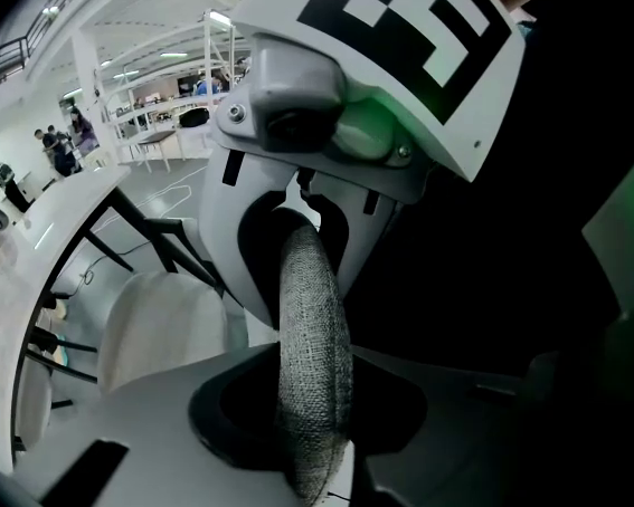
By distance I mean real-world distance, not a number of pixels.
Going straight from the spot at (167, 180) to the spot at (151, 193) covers 26 centimetres.
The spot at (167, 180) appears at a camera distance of 139 centimetres.
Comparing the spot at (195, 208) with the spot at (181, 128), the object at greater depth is the spot at (181, 128).
